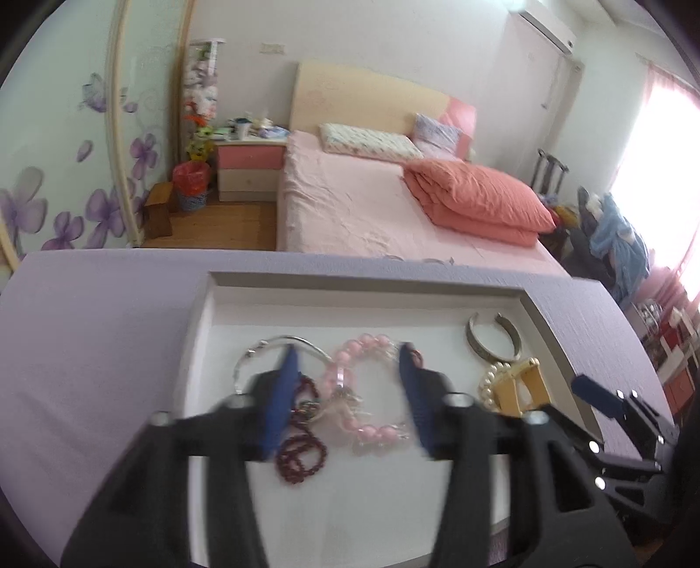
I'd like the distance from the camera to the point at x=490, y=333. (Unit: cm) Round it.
25
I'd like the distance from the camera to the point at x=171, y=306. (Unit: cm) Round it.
19
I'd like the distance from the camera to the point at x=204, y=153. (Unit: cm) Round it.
151
